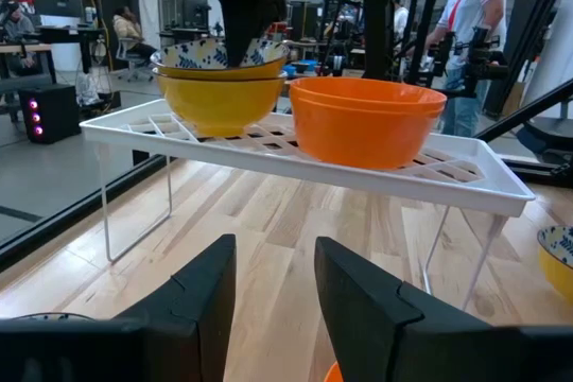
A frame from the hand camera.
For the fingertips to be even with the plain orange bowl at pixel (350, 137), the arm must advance 14.6 cm.
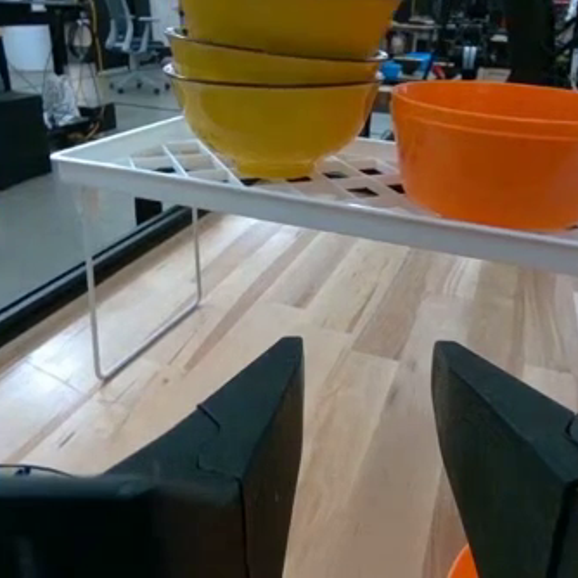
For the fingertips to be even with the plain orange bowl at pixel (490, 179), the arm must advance 14.6 cm.
